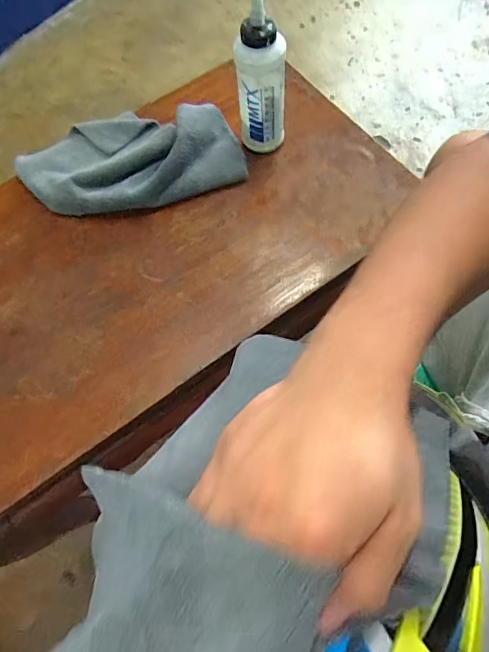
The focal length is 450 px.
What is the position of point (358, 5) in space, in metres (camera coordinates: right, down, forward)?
(0.368, -1.038, 1.413)

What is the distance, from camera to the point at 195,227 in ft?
1.914

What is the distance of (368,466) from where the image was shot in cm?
20.1

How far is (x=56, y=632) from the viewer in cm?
86.8

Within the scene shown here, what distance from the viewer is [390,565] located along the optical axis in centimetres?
19.4

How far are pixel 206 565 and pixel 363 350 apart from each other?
12.6 cm

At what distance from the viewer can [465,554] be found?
0.241 metres

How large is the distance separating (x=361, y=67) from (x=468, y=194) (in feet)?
3.989

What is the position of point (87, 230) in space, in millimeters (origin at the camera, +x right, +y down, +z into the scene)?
(-207, -126, 596)

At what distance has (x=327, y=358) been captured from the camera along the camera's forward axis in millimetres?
237

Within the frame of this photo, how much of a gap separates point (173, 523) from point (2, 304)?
0.441 meters

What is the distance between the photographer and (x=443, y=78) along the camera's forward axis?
51.10 inches

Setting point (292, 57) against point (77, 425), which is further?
point (292, 57)

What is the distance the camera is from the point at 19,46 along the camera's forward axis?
139.5 centimetres

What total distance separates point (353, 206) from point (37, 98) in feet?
3.911

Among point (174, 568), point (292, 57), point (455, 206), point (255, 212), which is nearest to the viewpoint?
point (174, 568)

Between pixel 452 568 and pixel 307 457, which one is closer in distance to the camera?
pixel 307 457

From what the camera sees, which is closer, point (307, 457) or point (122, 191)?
point (307, 457)

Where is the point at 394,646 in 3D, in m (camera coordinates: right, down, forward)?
(0.068, 0.146, 0.210)

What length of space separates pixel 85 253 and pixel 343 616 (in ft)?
1.682

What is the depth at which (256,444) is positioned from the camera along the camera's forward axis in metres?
0.220

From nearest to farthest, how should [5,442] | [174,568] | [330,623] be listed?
[330,623]
[174,568]
[5,442]

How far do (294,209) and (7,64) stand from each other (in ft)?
4.291
